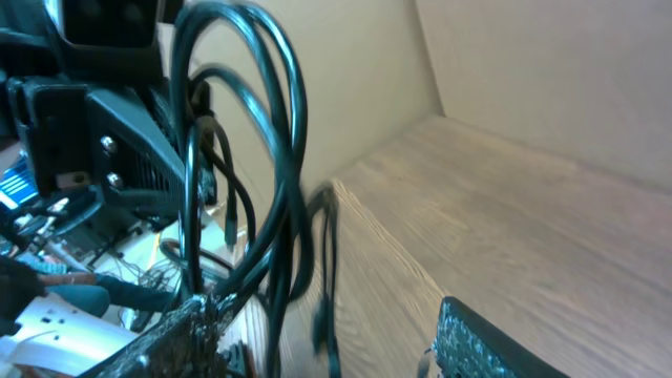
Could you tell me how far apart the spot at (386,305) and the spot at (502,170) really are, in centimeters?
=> 39.6
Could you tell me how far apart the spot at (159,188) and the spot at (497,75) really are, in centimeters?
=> 77.8
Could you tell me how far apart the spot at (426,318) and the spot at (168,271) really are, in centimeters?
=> 265.9
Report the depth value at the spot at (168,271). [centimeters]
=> 271.4
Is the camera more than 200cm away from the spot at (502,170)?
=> No
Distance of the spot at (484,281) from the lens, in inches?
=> 21.8
